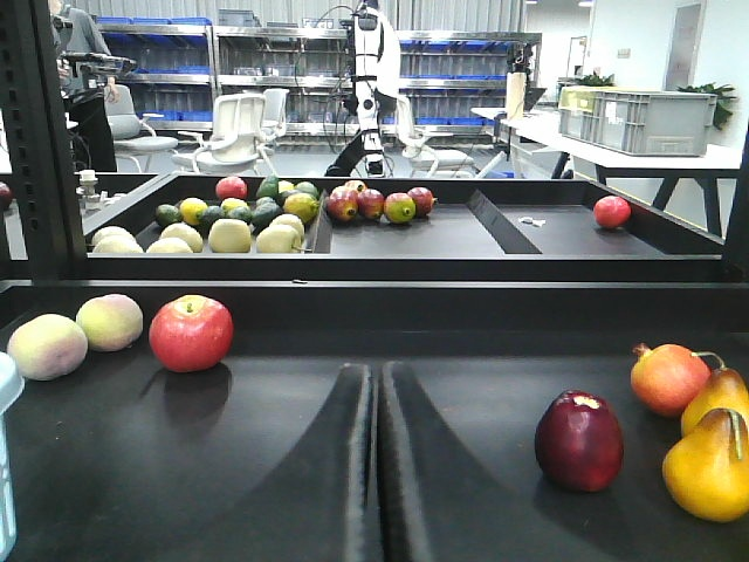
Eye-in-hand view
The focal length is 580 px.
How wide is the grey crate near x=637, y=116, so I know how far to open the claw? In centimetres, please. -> Approx. 22.5 cm
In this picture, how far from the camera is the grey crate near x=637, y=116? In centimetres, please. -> Approx. 213.4 cm
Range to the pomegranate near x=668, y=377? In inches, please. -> Approx. 24.6 in
